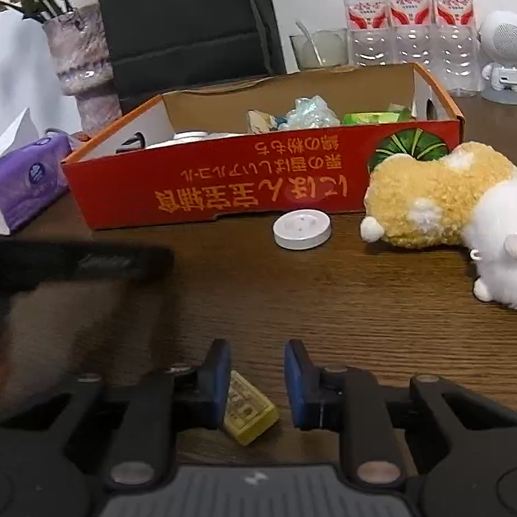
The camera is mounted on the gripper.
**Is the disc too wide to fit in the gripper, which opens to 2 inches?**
No.

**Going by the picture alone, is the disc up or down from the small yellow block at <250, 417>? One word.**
Up.

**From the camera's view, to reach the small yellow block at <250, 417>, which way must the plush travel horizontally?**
Left.

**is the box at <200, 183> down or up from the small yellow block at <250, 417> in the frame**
Up.

